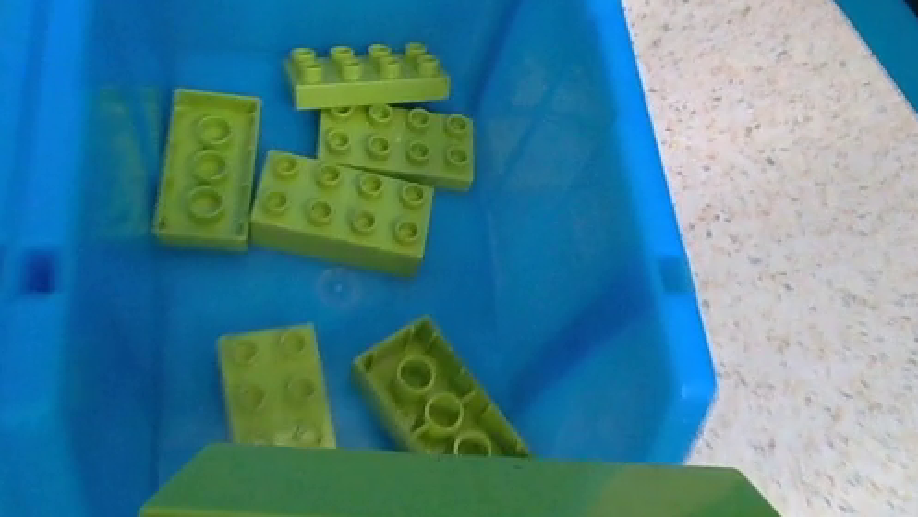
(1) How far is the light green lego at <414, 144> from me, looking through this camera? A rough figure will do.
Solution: The camera is separated from the light green lego at <414, 144> by 29 cm.
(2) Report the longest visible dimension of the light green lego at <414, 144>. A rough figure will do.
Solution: Physically, the light green lego at <414, 144> is about 6 cm in length.
